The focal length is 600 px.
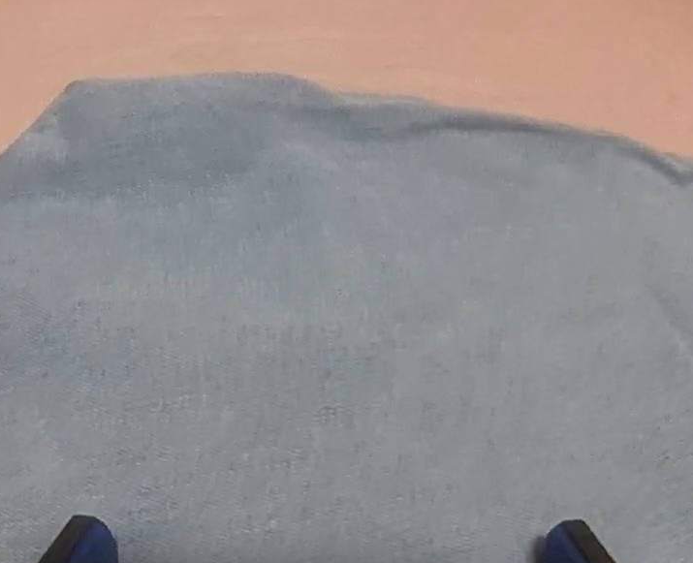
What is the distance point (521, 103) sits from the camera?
0.255 metres

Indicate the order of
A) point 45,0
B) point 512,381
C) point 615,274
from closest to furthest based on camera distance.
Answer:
point 512,381 < point 615,274 < point 45,0

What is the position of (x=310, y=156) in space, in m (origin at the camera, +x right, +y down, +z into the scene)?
(-0.010, -0.036, 0.172)

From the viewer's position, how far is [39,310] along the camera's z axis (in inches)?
5.34

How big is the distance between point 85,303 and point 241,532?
0.070 m

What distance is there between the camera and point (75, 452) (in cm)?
11.4

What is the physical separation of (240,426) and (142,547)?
0.110 feet

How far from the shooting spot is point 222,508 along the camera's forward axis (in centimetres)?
11.0

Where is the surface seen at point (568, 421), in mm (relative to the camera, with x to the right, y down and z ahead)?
(53, 32, 134)

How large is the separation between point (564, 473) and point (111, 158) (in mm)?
143

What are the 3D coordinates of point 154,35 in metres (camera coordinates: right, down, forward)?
(-0.094, -0.126, 0.272)

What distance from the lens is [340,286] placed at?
0.501 ft

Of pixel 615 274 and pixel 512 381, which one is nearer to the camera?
pixel 512 381

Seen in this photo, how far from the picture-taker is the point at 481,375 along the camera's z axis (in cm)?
14.1

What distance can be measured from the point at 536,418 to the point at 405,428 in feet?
0.107

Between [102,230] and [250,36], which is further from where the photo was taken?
[250,36]

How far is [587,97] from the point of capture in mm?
274

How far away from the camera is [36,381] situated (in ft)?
0.410

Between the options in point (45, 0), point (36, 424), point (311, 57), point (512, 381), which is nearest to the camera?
point (36, 424)

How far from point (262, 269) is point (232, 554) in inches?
2.87

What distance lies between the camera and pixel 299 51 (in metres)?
0.265

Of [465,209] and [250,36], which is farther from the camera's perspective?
[250,36]
